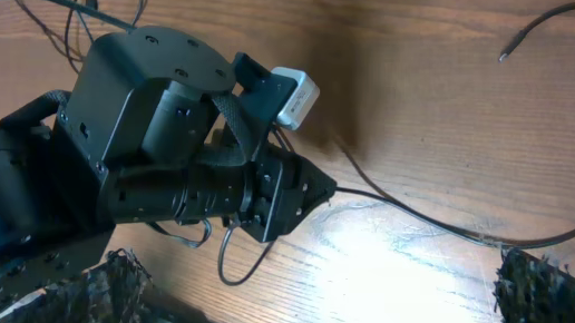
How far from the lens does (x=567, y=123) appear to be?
12.29 inches

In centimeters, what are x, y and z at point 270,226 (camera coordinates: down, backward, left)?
(4.8, -26.7, 1.2)

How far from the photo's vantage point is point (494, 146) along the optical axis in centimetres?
34.0

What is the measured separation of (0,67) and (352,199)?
2.339 ft

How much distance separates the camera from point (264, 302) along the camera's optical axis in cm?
45.6

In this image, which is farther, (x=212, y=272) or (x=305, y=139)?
(x=212, y=272)

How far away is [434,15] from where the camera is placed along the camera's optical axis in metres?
0.36

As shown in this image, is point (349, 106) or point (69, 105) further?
point (349, 106)

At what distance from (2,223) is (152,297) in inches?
16.67

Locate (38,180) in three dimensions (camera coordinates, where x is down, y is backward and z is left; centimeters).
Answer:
(1.0, -18.6, 12.3)

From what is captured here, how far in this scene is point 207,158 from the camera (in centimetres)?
25.0

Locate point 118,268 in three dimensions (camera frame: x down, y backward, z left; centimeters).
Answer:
(2.6, -9.0, 4.1)

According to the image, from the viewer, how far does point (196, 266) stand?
50.3cm

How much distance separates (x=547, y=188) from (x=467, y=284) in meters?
0.12

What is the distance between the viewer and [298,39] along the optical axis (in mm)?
432

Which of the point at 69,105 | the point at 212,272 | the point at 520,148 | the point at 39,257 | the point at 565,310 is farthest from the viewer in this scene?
the point at 212,272

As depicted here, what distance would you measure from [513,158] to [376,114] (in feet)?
0.47

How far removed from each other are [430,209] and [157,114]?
29.1 centimetres

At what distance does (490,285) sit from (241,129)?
0.30 metres

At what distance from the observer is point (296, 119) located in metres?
0.27

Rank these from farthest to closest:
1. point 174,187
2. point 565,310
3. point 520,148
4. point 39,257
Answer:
1. point 520,148
2. point 174,187
3. point 39,257
4. point 565,310

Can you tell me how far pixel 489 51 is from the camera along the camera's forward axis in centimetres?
34.0

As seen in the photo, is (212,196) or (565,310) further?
(212,196)
